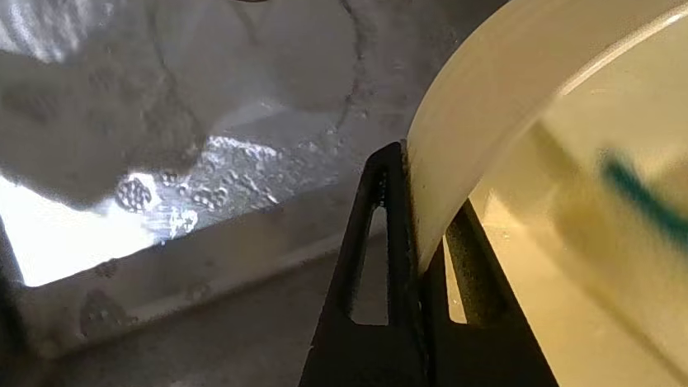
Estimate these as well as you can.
Prompt: Estimate the camera's range to the spot at x=560, y=205. (in centimetres)
Response: 17.6

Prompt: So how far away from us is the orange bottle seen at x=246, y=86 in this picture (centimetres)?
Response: not in frame

Prompt: Please compute the straight-line distance between the spot at x=96, y=62 and the spot at x=572, y=111. (in centimetres)
Response: 36.1

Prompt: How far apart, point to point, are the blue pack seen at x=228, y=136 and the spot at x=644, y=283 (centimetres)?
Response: not in the image

